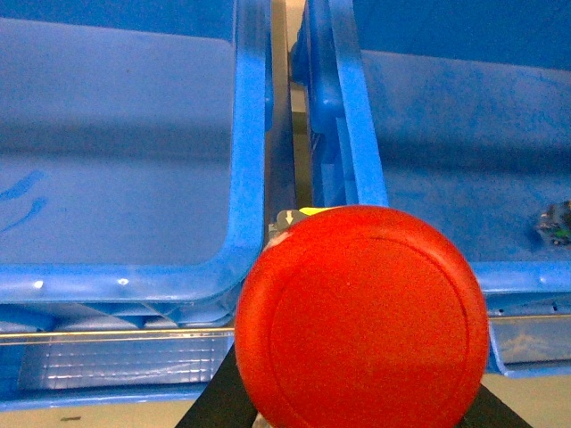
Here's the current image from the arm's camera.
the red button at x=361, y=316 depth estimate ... 6 centimeters.
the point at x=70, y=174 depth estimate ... 31 centimeters.
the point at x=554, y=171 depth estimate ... 41 centimeters.
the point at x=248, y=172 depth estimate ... 16 centimeters.
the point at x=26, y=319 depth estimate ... 22 centimeters.
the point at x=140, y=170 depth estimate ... 32 centimeters.
